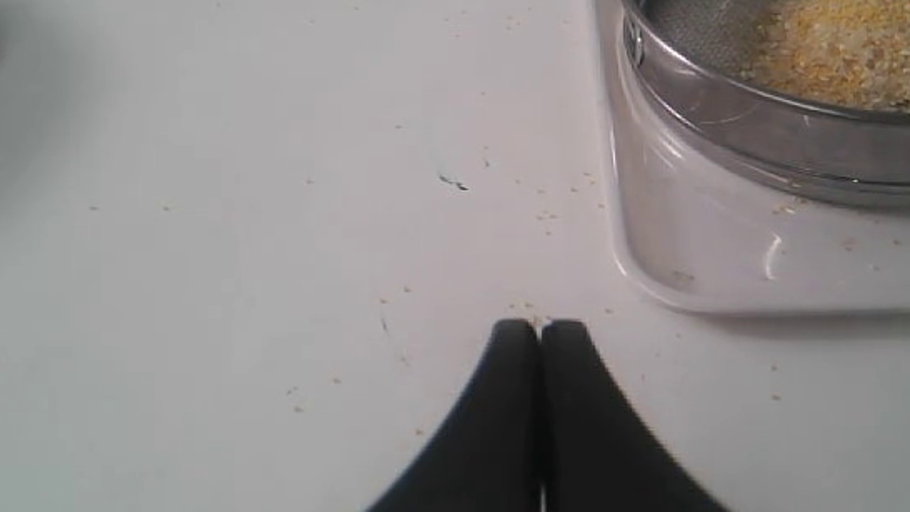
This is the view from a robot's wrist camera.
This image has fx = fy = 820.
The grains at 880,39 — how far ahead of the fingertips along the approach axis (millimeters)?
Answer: 232 millimeters.
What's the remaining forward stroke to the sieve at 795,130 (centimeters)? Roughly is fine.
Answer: Close to 17 centimeters.
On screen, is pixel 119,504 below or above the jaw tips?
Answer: In the image, pixel 119,504 is below the jaw tips.
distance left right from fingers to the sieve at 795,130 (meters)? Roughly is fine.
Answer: 0.09 meters right.
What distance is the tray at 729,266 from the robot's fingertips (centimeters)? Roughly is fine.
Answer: About 18 centimeters straight-line.
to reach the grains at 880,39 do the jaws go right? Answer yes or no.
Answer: Yes.
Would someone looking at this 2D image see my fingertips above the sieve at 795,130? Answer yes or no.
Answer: No.
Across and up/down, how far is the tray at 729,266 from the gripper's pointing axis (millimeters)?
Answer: You'd move 70 millimeters right and 64 millimeters down.
